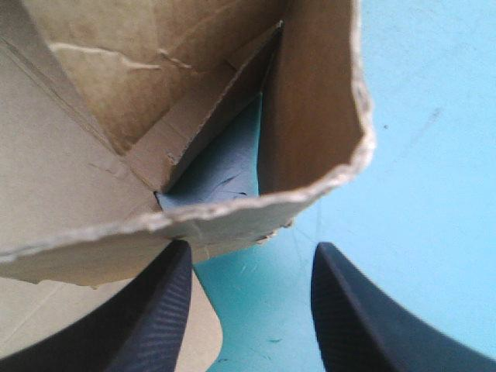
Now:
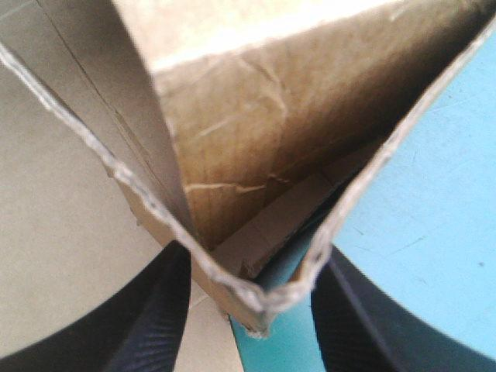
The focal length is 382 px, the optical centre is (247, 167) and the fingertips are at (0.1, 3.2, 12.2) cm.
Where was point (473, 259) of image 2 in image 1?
[379, 124]
